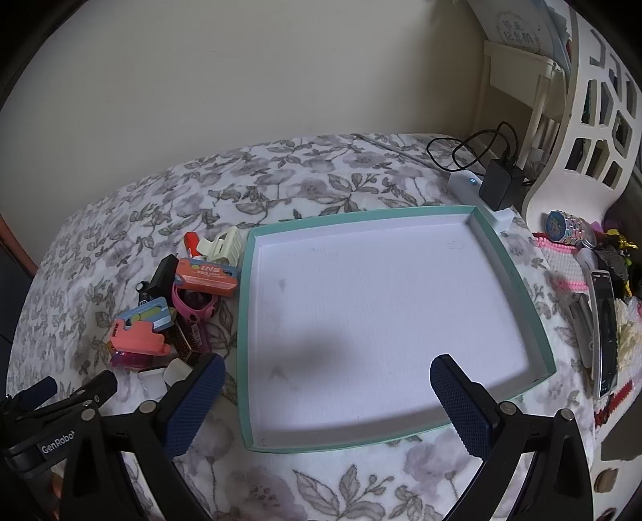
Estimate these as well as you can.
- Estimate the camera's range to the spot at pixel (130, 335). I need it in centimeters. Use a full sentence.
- The estimated depth of the spot at pixel (130, 335) from the camera is 18.3 cm.
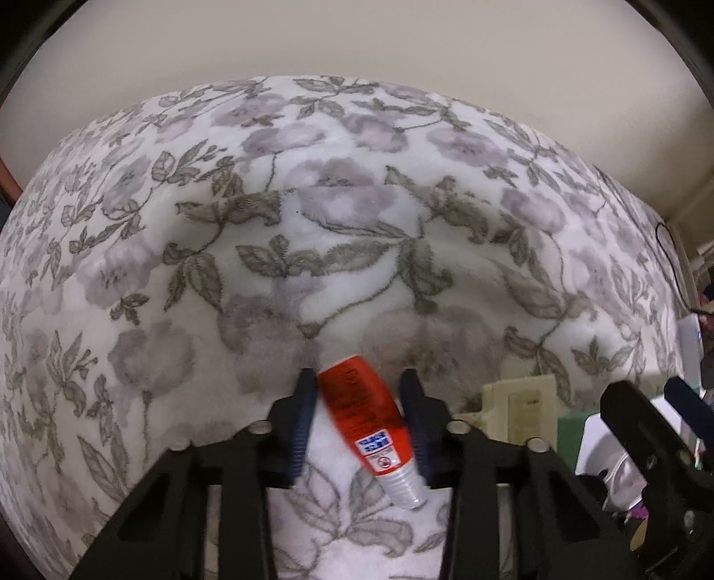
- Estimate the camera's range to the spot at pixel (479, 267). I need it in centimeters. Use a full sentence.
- The estimated depth of the spot at pixel (479, 267) from the camera is 14.7 cm.
